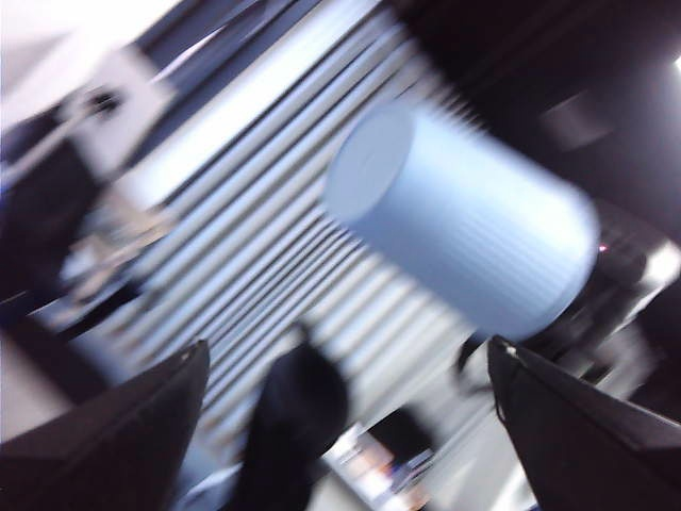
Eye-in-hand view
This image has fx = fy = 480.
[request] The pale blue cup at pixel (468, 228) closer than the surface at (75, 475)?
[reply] no
